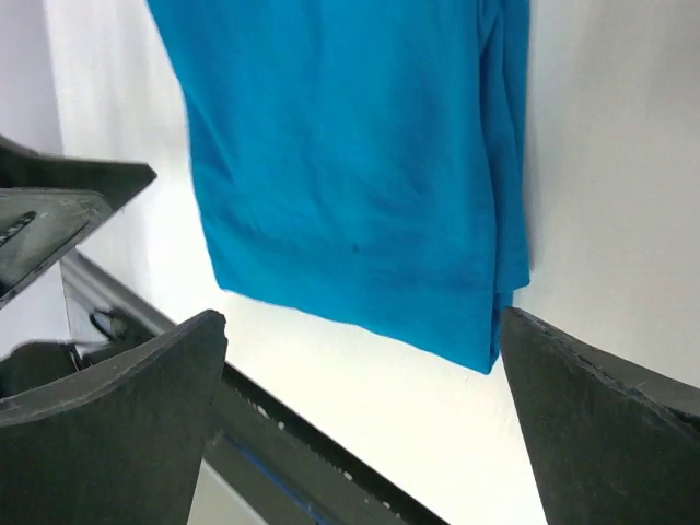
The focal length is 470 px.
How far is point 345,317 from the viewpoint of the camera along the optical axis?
10.78 inches

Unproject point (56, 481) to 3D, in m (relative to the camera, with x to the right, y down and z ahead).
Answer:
(-0.043, 0.032, 0.069)

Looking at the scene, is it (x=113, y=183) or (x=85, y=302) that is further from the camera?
(x=85, y=302)

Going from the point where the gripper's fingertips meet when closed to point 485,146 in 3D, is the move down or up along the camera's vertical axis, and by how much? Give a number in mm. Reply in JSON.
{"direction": "up", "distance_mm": 67}

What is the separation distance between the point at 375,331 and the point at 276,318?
126 millimetres

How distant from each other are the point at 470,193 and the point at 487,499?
0.173m

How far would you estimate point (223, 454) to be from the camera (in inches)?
18.60

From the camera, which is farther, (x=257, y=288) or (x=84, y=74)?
(x=84, y=74)

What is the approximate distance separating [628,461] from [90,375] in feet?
0.328

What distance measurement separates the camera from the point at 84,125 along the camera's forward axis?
56.4cm

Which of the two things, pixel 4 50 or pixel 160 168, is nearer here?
pixel 160 168

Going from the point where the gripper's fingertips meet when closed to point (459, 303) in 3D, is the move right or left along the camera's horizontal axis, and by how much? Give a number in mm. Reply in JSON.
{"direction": "right", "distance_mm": 48}

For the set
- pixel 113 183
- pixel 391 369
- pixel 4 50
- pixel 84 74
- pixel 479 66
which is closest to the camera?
pixel 479 66

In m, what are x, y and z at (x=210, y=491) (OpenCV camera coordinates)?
(-0.152, 0.250, 0.513)

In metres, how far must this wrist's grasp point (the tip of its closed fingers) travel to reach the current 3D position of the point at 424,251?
0.088

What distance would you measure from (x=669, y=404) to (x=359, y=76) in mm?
198

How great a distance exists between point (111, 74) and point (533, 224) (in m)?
0.462

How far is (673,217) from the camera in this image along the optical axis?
0.557 ft

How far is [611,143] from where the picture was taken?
0.179m

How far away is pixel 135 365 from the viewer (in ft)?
0.318

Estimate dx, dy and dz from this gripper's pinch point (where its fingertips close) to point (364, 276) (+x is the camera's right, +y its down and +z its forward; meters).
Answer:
(0.004, -0.010, 0.103)

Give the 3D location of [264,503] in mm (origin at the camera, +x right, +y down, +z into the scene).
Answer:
(-79, 223, 434)

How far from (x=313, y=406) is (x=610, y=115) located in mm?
273

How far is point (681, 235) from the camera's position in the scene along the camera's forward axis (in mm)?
169

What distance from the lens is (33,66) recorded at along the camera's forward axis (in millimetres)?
638

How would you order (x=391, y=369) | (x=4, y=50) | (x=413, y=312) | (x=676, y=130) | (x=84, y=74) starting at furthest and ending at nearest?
(x=4, y=50) → (x=84, y=74) → (x=391, y=369) → (x=413, y=312) → (x=676, y=130)

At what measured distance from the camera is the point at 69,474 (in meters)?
0.072
